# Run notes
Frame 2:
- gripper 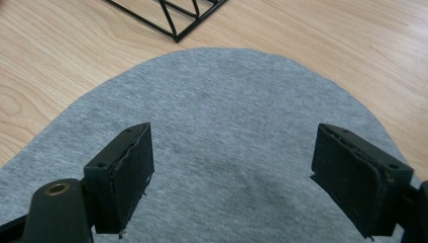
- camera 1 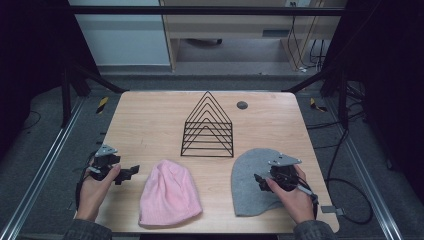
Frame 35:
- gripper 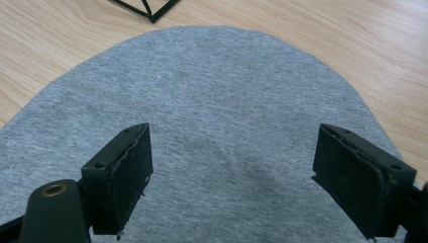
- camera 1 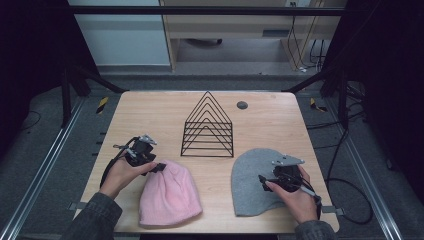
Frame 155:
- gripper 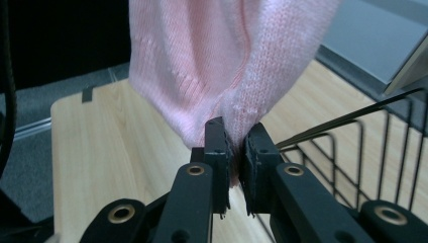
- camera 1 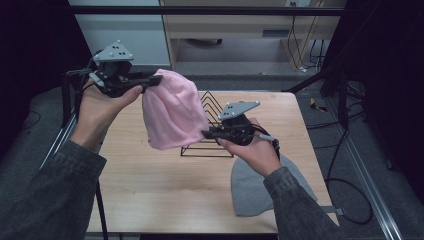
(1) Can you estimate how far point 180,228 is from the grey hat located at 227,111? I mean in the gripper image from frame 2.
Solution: ~8.0 centimetres
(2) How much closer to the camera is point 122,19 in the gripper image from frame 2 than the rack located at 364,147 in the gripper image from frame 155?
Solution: 17.4 centimetres
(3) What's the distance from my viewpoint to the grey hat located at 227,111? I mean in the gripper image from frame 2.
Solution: ~15.6 centimetres
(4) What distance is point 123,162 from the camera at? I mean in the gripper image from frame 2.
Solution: ~6.8 centimetres
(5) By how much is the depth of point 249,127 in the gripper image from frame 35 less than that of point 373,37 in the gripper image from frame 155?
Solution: 109.2 centimetres
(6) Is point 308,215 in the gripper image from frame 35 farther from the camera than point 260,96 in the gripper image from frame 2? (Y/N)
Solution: N
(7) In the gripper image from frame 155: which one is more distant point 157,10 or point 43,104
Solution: point 43,104
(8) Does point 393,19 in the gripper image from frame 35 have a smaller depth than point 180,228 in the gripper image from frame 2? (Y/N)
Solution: N
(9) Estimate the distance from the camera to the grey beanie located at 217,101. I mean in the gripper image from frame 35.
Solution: ~15.0 centimetres
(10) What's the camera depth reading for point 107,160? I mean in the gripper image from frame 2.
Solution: ~6.5 centimetres
